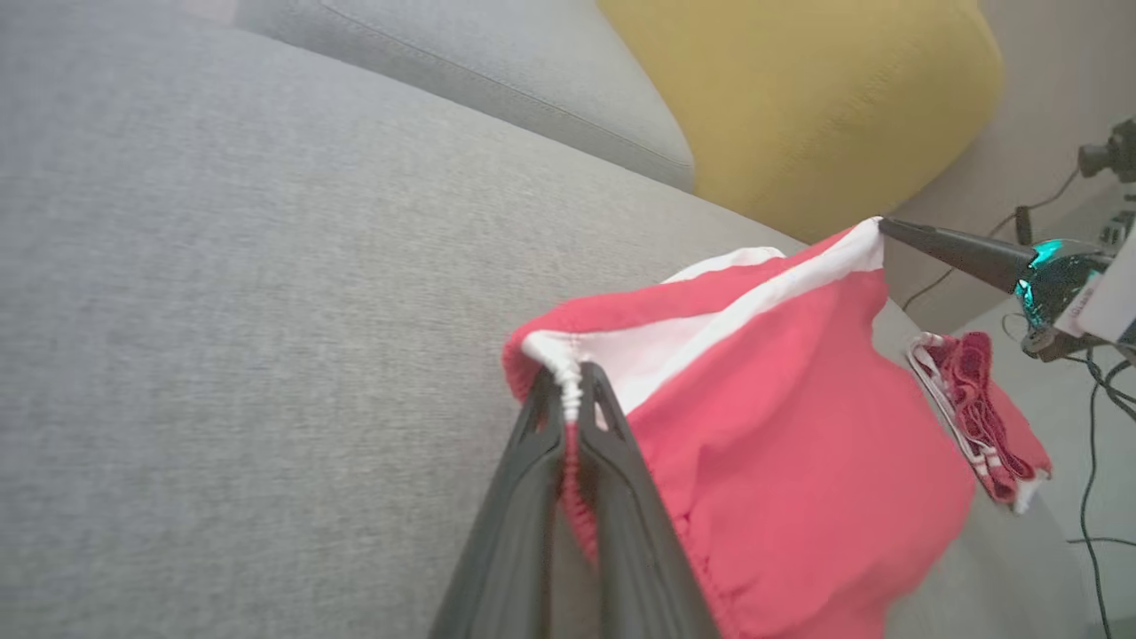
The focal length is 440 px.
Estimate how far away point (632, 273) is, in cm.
24.5
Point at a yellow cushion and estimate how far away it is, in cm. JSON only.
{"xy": [830, 94], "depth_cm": 54.3}
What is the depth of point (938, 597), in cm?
23.0
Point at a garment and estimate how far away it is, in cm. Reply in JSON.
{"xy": [1004, 451], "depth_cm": 37.0}
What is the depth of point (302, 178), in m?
0.168
